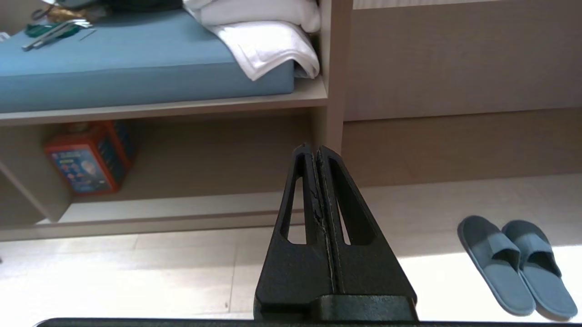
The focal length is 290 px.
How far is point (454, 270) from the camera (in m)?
0.764
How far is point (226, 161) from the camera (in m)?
1.002
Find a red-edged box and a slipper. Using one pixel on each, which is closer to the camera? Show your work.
Red-edged box: at (79, 150), depth ≈ 81.2 cm
Slipper: at (494, 253), depth ≈ 72.8 cm
Compare the depths: 72.8 < 81.2
Answer: slipper
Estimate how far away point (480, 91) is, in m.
1.195
